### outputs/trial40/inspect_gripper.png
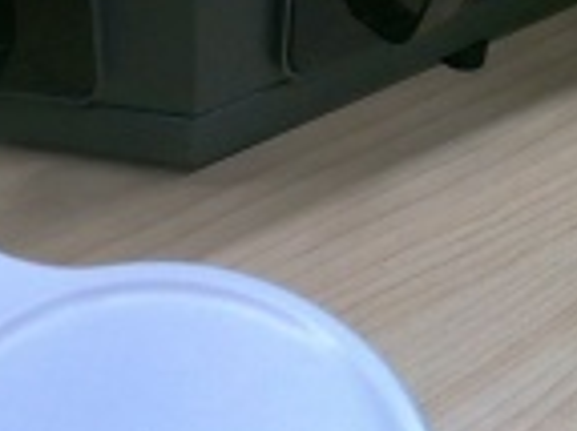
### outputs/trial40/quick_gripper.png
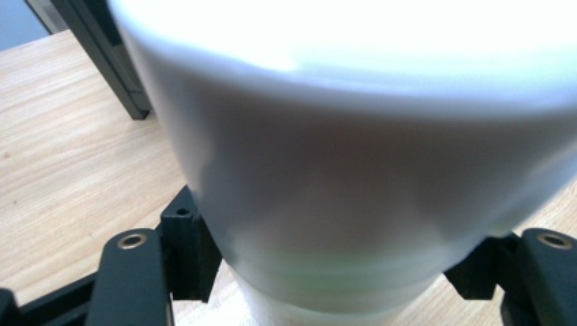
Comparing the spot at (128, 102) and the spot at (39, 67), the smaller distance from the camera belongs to the spot at (128, 102).
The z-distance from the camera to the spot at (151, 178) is 23 cm.
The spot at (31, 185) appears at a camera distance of 23 cm.
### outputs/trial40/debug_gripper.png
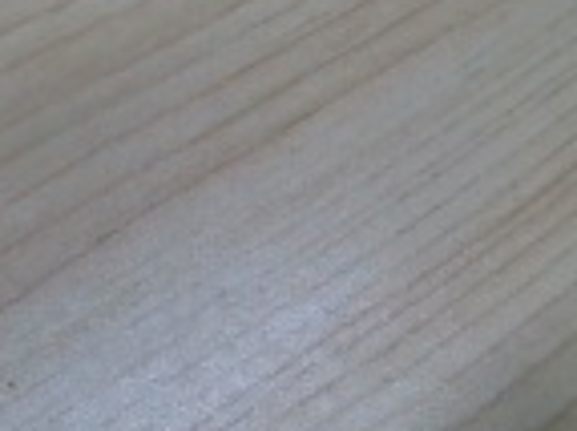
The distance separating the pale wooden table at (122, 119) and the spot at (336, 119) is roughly 4 cm.
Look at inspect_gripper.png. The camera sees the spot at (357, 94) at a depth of 34 cm.
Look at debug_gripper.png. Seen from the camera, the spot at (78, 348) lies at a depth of 13 cm.
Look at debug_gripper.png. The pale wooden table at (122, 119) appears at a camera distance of 15 cm.
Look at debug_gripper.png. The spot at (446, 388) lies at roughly 13 cm from the camera.
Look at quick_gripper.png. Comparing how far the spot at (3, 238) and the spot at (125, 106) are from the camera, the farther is the spot at (125, 106).
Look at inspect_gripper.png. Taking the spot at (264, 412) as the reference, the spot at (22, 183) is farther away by 22 cm.
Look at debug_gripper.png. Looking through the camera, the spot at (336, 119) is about 16 cm away.
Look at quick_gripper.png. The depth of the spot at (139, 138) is 26 cm.
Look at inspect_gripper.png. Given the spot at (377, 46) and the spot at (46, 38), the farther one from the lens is the spot at (377, 46).
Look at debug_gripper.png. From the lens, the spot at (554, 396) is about 14 cm away.
